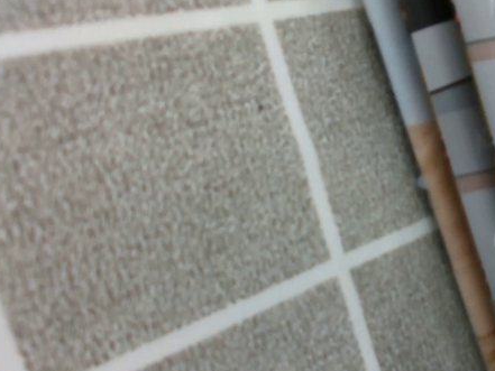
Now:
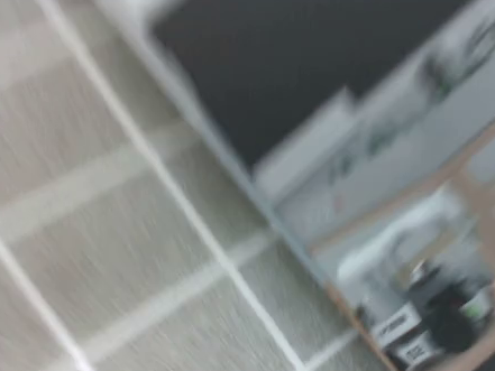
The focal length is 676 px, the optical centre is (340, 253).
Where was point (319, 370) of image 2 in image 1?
[365, 270]
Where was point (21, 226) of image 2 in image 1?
out of view
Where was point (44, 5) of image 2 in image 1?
out of view
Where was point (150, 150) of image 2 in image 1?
out of view
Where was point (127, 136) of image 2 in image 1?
out of view
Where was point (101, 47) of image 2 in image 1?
out of view
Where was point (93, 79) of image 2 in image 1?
out of view
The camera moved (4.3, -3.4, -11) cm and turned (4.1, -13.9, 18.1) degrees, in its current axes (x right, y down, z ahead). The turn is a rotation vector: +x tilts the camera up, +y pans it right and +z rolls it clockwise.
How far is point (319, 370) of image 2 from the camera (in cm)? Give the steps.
Match in image 1: (365, 270)
Lens distortion: small
With the camera's turn undone = (365, 270) rotated by (-4.1, 13.9, -18.1) degrees = (544, 284)
Shift in x = 544 − 319 = 225 px
Pixels from centre = 544 − 340 = 204 px
Depth = (focal length × move right − pixels from centre × move ahead) / shift = (676 × 4.3 − 204 × (-11)) / 225 = (2906.8 − (-2244)) / 225 = 5150.8 / 225 = 22.9 cm
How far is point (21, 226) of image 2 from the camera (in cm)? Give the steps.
Match in image 1: out of view, so can't triangulate
Estimated depth ≈ 21.0 cm
